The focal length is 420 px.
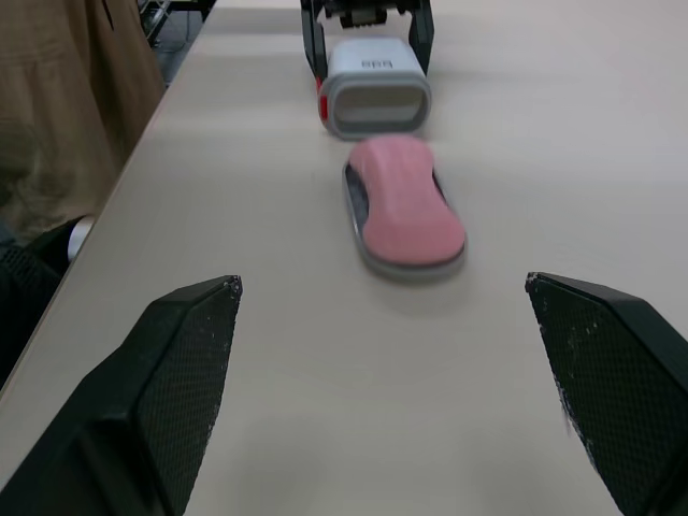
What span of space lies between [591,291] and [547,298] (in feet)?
0.046

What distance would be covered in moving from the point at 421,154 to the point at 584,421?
17.5cm

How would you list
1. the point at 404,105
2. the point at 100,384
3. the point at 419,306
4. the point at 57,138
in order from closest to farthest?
the point at 100,384, the point at 419,306, the point at 404,105, the point at 57,138

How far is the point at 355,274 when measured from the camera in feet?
0.641

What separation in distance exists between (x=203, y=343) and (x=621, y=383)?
72 mm

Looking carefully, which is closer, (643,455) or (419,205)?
(643,455)

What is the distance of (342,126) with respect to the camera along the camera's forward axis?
10.80 inches

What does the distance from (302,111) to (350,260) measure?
0.155m

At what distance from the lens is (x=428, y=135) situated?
0.903ft

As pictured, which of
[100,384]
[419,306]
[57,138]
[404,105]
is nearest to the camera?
[100,384]

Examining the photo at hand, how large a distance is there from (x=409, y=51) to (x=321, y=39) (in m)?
0.064

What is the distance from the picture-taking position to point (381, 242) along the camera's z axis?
0.637ft

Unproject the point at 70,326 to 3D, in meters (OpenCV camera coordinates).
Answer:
(-0.117, 0.029, 0.176)

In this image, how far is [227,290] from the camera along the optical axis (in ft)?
0.304

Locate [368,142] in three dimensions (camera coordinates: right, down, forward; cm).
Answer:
(1.2, -6.5, 23.5)

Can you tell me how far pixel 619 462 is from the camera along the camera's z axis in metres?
0.070

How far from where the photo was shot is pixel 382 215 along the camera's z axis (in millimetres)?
199

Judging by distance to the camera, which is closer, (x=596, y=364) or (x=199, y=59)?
(x=596, y=364)

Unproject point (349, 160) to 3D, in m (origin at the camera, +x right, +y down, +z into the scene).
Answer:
(0.001, -0.057, 0.243)

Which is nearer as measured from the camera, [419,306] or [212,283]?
[212,283]

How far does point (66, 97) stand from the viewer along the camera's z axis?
60.0 centimetres

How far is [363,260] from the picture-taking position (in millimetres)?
202
